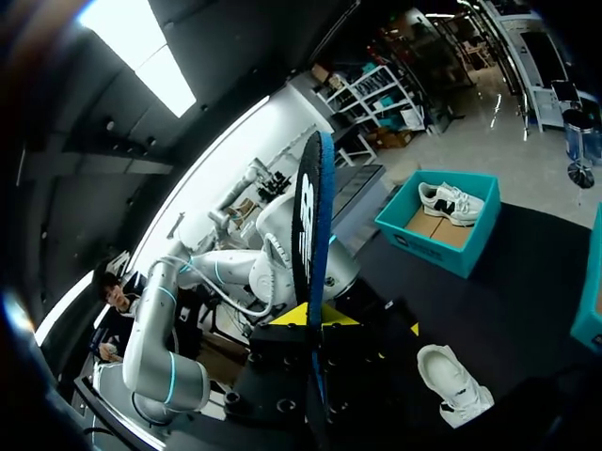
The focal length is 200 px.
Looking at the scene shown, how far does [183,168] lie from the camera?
144.60 inches

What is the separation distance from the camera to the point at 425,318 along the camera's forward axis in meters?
0.457

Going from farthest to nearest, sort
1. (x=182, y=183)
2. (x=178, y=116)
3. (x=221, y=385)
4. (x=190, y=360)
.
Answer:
(x=182, y=183), (x=178, y=116), (x=221, y=385), (x=190, y=360)

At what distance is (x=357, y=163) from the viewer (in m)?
3.784

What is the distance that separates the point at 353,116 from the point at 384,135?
147.1cm

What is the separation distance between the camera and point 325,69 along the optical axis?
3.268 m

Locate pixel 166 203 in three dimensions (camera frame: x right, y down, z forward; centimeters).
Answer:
(-347.7, -64.5, 361.7)

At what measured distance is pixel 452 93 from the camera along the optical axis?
302.1 cm

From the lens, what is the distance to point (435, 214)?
2.171 feet

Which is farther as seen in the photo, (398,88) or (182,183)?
(182,183)

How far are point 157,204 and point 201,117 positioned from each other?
2.308 meters

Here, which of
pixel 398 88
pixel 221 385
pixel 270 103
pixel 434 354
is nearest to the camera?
pixel 434 354

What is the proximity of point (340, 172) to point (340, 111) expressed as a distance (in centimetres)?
317.4

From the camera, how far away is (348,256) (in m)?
0.328

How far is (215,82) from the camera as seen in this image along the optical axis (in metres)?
2.735

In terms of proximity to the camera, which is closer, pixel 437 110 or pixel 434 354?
pixel 434 354

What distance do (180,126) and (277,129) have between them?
7.433ft

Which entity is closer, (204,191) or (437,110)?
(437,110)

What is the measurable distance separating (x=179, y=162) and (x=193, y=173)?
0.510 m

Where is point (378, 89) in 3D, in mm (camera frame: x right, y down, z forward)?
(1081, -2452, 2659)

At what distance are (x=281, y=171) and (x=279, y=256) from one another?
13.210 feet

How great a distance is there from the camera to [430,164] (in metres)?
2.166

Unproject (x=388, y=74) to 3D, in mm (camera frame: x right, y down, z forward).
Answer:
(1154, -2484, 2245)
